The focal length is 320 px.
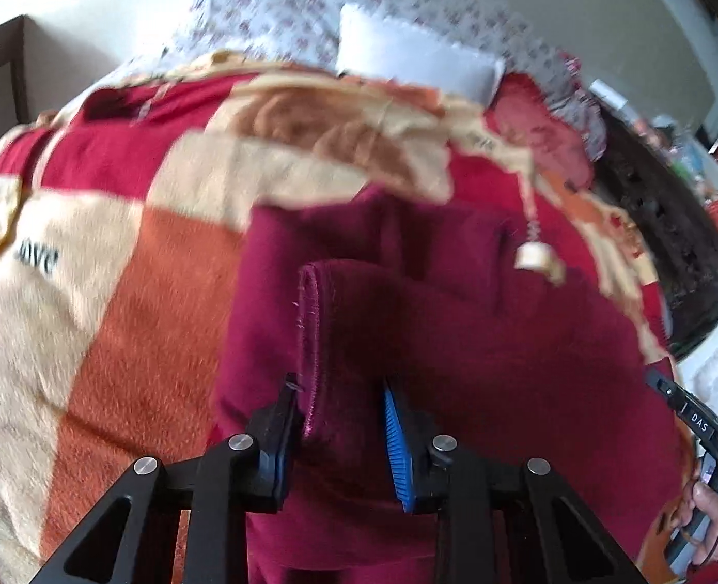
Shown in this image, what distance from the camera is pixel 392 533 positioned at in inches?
4.12

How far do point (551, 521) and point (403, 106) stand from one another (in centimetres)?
38.2

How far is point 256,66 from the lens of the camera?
0.319 m

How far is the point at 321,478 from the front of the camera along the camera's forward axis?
0.350 feet

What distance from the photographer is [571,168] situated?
0.659m

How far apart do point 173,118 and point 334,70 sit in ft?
1.609

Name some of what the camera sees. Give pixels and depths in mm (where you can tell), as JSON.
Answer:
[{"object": "maroon fleece garment", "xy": [473, 343], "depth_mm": 149}, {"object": "white pillow", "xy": [410, 58], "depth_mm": 526}, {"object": "pale label", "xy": [532, 255], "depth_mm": 211}, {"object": "dark table", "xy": [1, 43]}]

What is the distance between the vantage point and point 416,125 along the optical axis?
1.046 ft

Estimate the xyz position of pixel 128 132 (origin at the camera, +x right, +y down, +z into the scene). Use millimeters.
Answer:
(-166, -121, 165)

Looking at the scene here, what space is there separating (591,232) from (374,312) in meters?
0.490

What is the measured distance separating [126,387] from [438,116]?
0.448 metres

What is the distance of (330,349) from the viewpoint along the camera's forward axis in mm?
109

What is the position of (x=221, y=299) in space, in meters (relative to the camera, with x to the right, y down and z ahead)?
(-0.075, 0.004, 0.161)

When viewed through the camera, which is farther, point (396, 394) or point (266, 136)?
point (266, 136)

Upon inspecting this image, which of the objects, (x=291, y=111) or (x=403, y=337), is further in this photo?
(x=291, y=111)

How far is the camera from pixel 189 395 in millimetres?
135

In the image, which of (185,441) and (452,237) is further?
(452,237)

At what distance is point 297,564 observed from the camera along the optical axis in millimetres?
86
